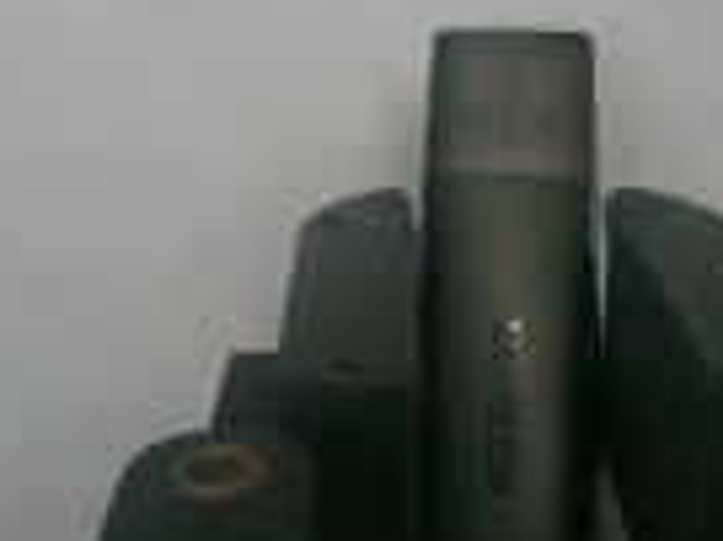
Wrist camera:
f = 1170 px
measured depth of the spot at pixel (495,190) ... 0.101 m
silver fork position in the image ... Can't see any silver fork
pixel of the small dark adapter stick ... (506,372)
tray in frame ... No
